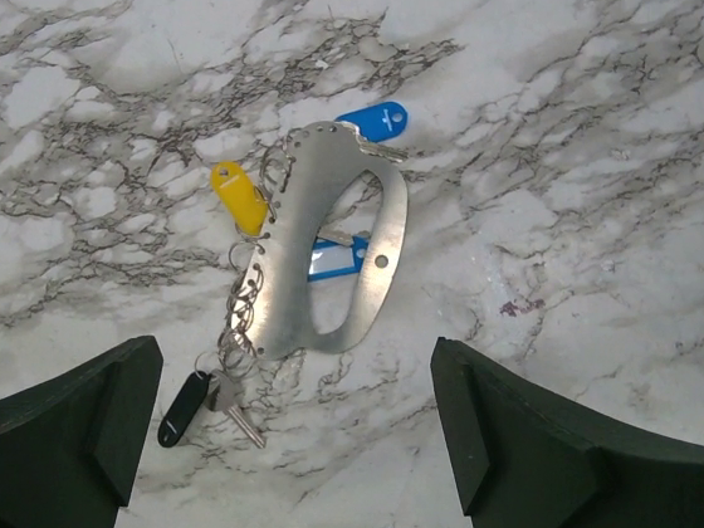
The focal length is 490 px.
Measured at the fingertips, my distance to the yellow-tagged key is 16.5 cm.
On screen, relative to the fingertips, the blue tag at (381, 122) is higher.
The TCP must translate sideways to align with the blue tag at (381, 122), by 4.7 cm right.
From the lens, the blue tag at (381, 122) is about 30.8 cm away.
